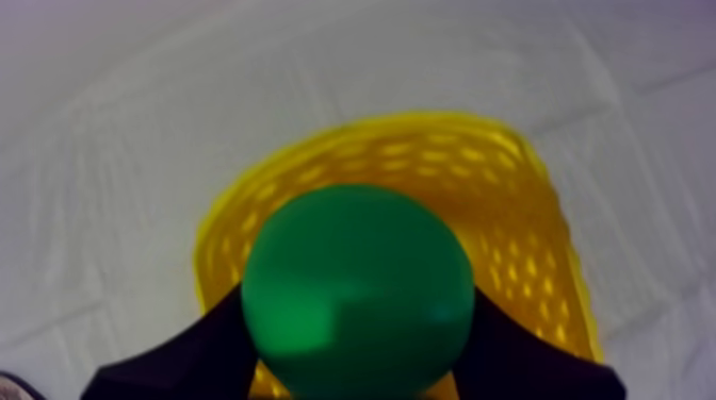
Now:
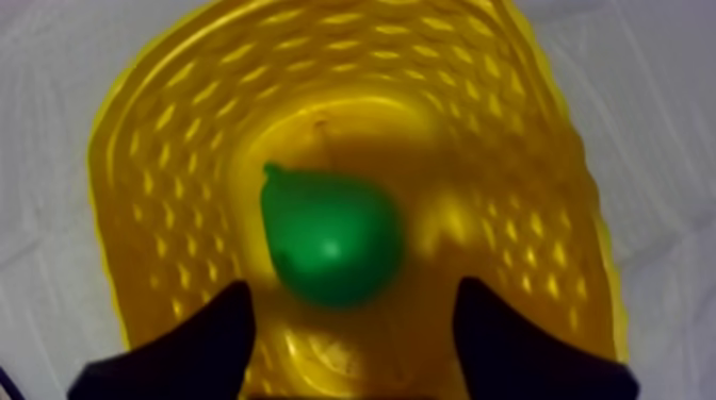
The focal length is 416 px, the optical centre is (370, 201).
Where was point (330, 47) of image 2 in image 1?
[383, 166]
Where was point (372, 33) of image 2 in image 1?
[418, 157]
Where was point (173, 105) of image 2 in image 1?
[255, 213]
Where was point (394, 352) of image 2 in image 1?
out of view
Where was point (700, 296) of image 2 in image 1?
[686, 356]
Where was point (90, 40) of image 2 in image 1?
[154, 126]
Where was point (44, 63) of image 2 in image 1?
[107, 140]
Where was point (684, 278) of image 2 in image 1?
[671, 342]
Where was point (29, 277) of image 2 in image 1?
[94, 335]
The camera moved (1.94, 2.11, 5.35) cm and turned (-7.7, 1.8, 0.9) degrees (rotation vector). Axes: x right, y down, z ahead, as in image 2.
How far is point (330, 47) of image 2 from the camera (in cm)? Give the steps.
Match in image 1: (383, 166)
Lens distortion: too large to triangulate
Depth by eye ≈ 19.6 cm
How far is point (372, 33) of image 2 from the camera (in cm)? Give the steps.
Match in image 1: (418, 157)
Lens distortion: too large to triangulate
Depth by eye ≈ 18.9 cm
